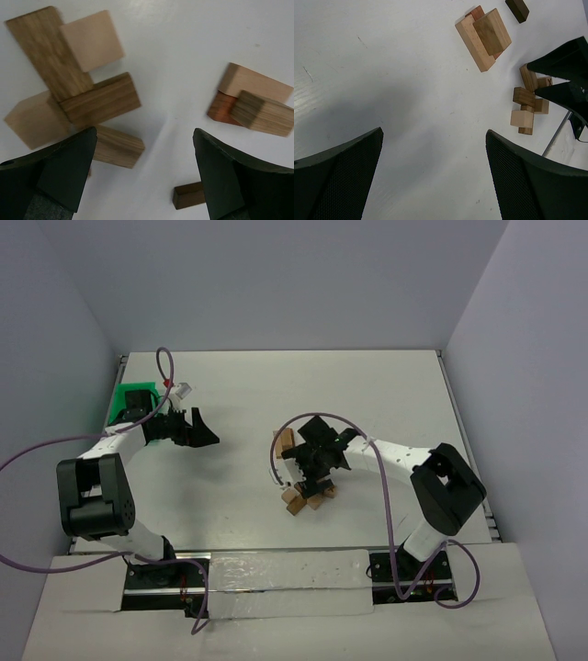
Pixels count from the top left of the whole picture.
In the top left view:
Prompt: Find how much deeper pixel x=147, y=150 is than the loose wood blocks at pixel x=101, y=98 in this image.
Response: 5.5 centimeters

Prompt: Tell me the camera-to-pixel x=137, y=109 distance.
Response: 17.5 centimeters

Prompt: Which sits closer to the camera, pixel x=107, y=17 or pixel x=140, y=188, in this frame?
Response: pixel x=107, y=17

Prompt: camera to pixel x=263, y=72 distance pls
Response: 19.8 centimeters

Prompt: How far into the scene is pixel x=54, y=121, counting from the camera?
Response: 12.7 centimeters

